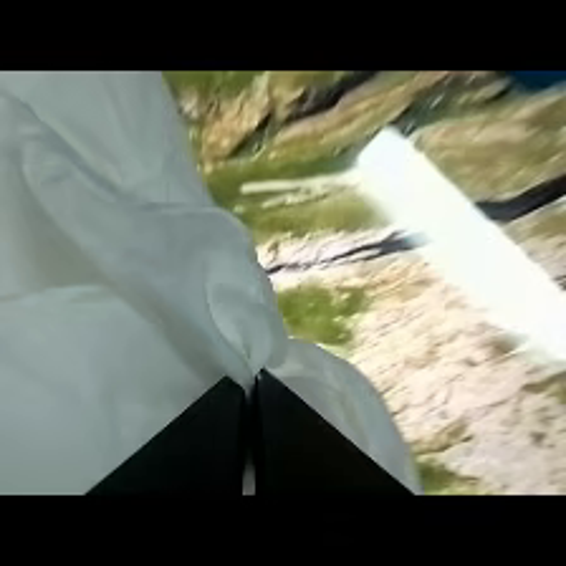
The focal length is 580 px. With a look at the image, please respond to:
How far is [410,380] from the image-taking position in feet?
1.15

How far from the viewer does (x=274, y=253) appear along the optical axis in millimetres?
360

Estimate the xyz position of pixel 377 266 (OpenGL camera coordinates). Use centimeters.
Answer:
(8.1, 2.9, -35.6)

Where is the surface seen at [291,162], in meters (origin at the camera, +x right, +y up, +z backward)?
(0.029, 0.094, -0.361)

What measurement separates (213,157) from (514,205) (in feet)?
0.61

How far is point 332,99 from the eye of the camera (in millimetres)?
360

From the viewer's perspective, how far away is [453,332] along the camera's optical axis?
35.2 cm

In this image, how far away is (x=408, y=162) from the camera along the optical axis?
35.9 centimetres

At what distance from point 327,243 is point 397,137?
7.9cm

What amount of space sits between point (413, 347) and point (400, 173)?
0.11m

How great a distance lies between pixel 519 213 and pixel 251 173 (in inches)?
6.53

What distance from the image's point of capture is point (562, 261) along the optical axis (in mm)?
353

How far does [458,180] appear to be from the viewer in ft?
1.17

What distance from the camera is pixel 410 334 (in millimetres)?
353

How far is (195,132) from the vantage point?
36.4 centimetres

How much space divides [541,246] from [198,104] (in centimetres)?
22.8

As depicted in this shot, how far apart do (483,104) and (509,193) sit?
57mm

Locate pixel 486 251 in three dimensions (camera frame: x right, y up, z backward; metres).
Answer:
(0.147, 0.038, -0.355)
